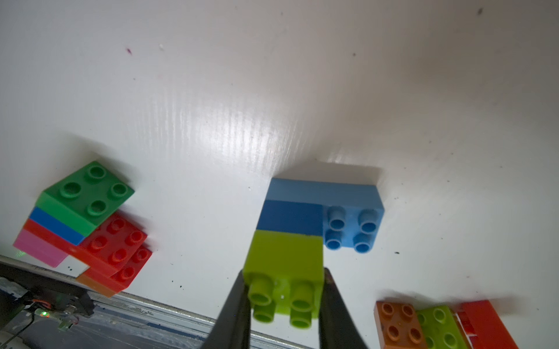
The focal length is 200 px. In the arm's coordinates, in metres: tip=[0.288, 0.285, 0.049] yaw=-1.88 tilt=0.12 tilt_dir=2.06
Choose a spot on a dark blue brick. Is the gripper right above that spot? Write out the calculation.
Dark blue brick: at (290, 217)
Spot straight below the gripper: (289, 213)
Gap right in the image ≈ 0.002 m
Gap up in the image ≈ 0.025 m (measured parallel to the ground, though from here the point appears below the landing spot)
Image right, in the arm's axes = (cos(yaw), sin(yaw)) = (cos(-1.88), sin(-1.88)) = (-0.304, -0.953)
Image up, in the arm's axes = (-sin(yaw), cos(yaw)) = (0.953, -0.304)
Move = gap right × image right + gap up × image up = 0.002 × (-0.304, -0.953) + 0.025 × (0.953, -0.304) = (0.023, -0.010) m
New position = tip + move = (0.288, 0.285) + (0.023, -0.010) = (0.311, 0.275) m
Length of the move = √(0.023² + (-0.010)²) = 0.025 m
Lined up (within 0.02 m)? 0.025 ≥ 0.02, so no
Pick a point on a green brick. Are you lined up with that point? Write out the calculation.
Green brick: at (88, 193)
Spot straight below the gripper: (289, 213)
Gap right in the image ≈ -0.125 m
Gap up in the image ≈ 0.018 m
Image right, in the arm's axes = (cos(yaw), sin(yaw)) = (cos(-1.88), sin(-1.88)) = (-0.304, -0.953)
Image up, in the arm's axes = (-sin(yaw), cos(yaw)) = (0.953, -0.304)
Move = gap right × image right + gap up × image up = -0.125 × (-0.304, -0.953) + 0.018 × (0.953, -0.304) = (0.055, 0.114) m
New position = tip + move = (0.288, 0.285) + (0.055, 0.114) = (0.343, 0.399) m
Length of the move = √(0.055² + 0.114²) = 0.127 m
Lined up (within 0.02 m)? 0.127 ≥ 0.02, so no
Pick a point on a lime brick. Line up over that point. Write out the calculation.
Lime brick: at (284, 256)
Spot straight below the gripper: (289, 213)
Gap right in the image ≈ 0.000 m
Gap up in the image ≈ 0.023 m (measured parallel to the ground, though from here the point appears below the landing spot)
Image right, in the arm's axes = (cos(yaw), sin(yaw)) = (cos(-1.88), sin(-1.88)) = (-0.304, -0.953)
Image up, in the arm's axes = (-sin(yaw), cos(yaw)) = (0.953, -0.304)
Move = gap right × image right + gap up × image up = 0.000 × (-0.304, -0.953) + 0.023 × (0.953, -0.304) = (0.022, -0.007) m
New position = tip + move = (0.288, 0.285) + (0.022, -0.007) = (0.310, 0.278) m
Length of the move = √(0.022² + (-0.007)²) = 0.023 m
Lined up already (within 0.02 m)? 0.023 ≥ 0.02, so no
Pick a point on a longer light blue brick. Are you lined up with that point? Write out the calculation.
Longer light blue brick: at (324, 189)
Spot straight below the gripper: (289, 213)
Gap right in the image ≈ 0.020 m
Gap up in the image ≈ 0.026 m
Image right, in the arm's axes = (cos(yaw), sin(yaw)) = (cos(-1.88), sin(-1.88)) = (-0.304, -0.953)
Image up, in the arm's axes = (-sin(yaw), cos(yaw)) = (0.953, -0.304)
Move = gap right × image right + gap up × image up = 0.020 × (-0.304, -0.953) + 0.026 × (0.953, -0.304) = (0.019, -0.027) m
New position = tip + move = (0.288, 0.285) + (0.019, -0.027) = (0.307, 0.258) m
Length of the move = √(0.019² + (-0.027)²) = 0.033 m
Lined up (within 0.02 m)? 0.033 ≥ 0.02, so no
